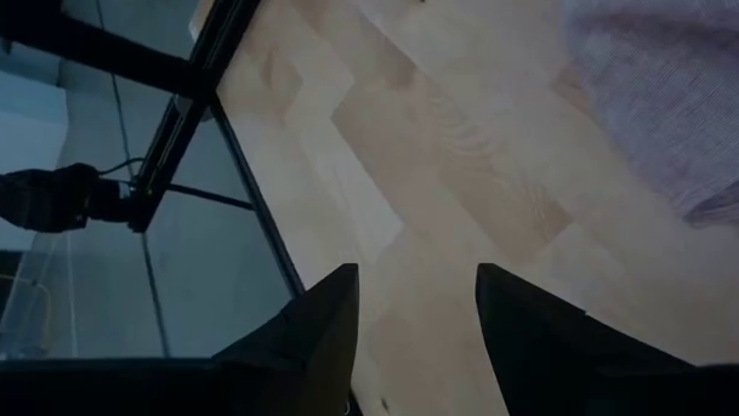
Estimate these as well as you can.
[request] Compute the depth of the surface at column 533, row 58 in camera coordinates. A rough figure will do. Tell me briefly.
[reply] Its depth is about 24 cm.
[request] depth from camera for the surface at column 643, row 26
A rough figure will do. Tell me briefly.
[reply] Its depth is about 20 cm.
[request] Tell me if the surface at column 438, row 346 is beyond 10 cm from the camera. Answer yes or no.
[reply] Yes.
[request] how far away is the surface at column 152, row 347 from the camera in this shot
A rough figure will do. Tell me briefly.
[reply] Looks like 233 cm.
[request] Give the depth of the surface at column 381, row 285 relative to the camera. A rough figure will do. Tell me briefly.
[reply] Around 30 cm.
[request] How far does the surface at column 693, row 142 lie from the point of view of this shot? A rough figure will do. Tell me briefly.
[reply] It's roughly 18 cm from the lens.
